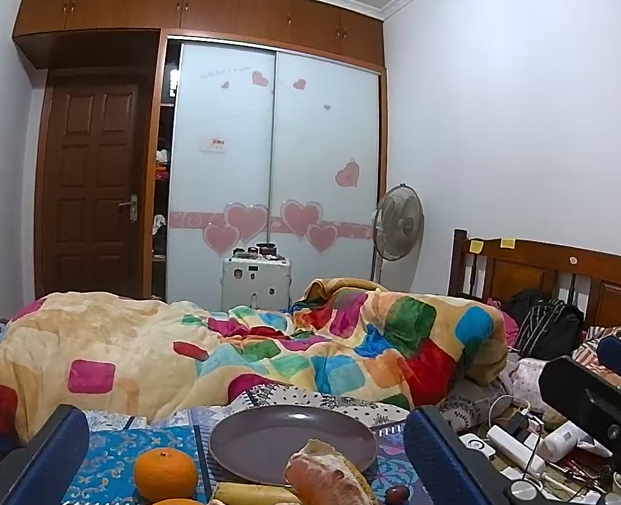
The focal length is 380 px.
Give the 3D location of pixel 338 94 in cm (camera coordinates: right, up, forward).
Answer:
(22.1, 108.5, 247.2)

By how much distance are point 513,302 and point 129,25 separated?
2559 millimetres

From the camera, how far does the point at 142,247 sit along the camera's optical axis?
81.36 inches

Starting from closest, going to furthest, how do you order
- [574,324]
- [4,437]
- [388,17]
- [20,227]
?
1. [4,437]
2. [574,324]
3. [20,227]
4. [388,17]

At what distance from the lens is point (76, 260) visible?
7.998ft

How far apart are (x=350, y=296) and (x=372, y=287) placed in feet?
0.562

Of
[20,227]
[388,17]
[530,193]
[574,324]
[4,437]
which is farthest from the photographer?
[388,17]

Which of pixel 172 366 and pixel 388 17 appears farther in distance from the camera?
pixel 388 17

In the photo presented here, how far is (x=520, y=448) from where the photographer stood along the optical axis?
0.663 metres

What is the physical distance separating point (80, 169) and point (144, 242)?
38.95 inches

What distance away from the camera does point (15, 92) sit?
73.50 inches

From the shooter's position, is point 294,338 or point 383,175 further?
point 383,175

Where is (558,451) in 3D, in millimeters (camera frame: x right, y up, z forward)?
(594, -417, 651)

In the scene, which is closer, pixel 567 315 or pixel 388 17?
pixel 567 315

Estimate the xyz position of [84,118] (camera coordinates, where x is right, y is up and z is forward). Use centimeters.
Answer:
(-163.1, 107.3, 238.1)

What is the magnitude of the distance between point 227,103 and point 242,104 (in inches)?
3.69

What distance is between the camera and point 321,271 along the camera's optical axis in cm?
249.1

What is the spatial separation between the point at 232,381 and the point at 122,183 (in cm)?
238.0

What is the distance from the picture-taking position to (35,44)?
178.7 centimetres

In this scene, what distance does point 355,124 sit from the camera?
99.58 inches

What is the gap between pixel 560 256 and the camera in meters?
1.323

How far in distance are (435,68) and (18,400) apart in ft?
8.169

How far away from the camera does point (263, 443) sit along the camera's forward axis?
41.6 cm
